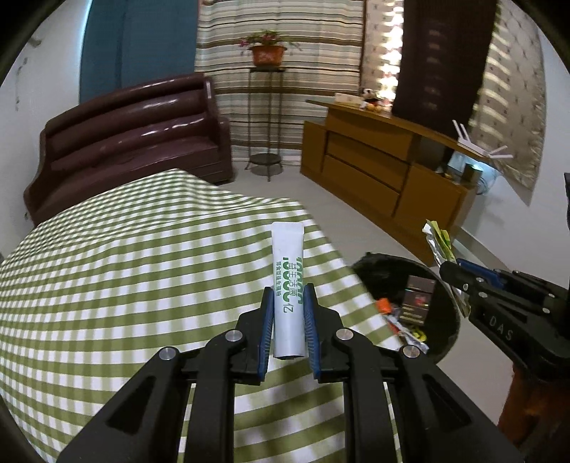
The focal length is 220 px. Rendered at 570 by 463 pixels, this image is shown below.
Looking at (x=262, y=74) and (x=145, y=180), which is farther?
(x=262, y=74)

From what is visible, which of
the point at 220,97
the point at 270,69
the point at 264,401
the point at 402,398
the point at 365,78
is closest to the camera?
the point at 402,398

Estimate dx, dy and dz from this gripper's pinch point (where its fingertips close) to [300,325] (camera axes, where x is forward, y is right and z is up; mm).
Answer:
(-22, 6, -11)

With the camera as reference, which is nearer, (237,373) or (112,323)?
(237,373)

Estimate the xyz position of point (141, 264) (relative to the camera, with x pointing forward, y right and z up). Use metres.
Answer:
(0.230, -0.185, -0.033)

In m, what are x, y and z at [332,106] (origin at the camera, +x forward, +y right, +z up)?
(1.213, 0.285, 0.856)

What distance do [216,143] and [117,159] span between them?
0.886m

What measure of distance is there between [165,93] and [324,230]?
188.4 cm

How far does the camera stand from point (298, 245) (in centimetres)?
14.8

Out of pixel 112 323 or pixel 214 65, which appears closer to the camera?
pixel 112 323

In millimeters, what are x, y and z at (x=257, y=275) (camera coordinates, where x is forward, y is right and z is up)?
(234, -34, -40)

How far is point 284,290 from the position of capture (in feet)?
0.394

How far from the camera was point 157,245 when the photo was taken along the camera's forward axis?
255 millimetres

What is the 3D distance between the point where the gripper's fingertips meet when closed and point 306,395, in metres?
0.087

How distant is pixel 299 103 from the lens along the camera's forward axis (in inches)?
66.64

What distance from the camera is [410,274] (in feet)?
1.240

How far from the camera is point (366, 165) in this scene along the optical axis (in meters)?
1.243

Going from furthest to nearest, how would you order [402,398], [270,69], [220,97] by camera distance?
[220,97] > [270,69] > [402,398]

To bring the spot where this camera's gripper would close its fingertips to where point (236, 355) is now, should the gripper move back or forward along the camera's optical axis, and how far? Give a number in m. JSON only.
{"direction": "back", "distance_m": 0.061}

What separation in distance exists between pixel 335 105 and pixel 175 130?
4.389ft

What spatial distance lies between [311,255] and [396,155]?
1.029 m

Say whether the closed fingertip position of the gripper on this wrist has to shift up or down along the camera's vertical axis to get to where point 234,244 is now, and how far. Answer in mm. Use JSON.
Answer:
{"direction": "up", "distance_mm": 27}

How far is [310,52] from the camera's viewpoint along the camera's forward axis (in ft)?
4.704

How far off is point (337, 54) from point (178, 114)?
1.564m

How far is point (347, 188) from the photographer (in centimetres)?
146.9

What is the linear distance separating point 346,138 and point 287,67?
40.13 inches

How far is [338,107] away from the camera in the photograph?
1.172 meters
